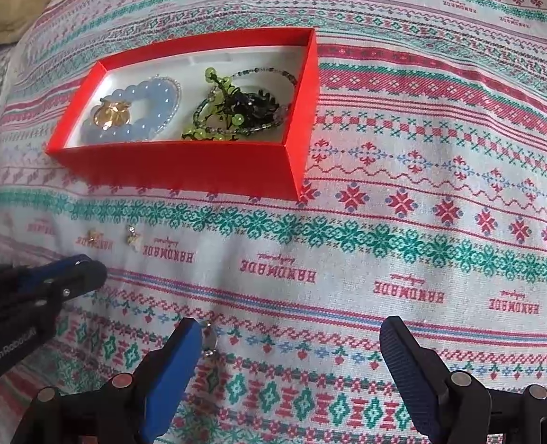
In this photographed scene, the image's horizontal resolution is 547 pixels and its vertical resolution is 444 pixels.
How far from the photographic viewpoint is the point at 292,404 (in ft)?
0.41

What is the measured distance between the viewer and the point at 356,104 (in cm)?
18.8

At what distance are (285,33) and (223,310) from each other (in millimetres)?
171

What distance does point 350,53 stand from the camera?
0.20 metres

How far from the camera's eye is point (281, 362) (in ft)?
0.45

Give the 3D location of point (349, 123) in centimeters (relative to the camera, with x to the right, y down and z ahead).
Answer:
(5.0, -6.6, 18.2)

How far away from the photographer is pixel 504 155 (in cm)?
15.2

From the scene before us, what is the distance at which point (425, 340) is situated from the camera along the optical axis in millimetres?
132

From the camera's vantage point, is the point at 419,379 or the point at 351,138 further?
the point at 351,138

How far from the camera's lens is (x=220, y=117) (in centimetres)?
15.1

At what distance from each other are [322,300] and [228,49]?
0.559 feet

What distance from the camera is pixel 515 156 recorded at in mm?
151

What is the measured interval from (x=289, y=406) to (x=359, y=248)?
0.300 feet

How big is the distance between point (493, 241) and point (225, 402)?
0.18 metres

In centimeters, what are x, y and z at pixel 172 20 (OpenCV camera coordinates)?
(-11.1, -21.9, 24.6)

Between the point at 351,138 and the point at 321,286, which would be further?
the point at 351,138

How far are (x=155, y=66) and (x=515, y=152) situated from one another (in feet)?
0.89

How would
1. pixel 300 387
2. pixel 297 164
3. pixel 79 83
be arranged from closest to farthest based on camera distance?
pixel 300 387, pixel 297 164, pixel 79 83

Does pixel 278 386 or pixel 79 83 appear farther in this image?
pixel 79 83

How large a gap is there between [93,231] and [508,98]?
1.134 feet

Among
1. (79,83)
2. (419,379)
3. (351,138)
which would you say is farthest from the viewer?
(79,83)

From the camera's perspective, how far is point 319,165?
0.18 metres

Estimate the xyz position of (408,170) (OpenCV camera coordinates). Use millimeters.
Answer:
(81, -33, 163)
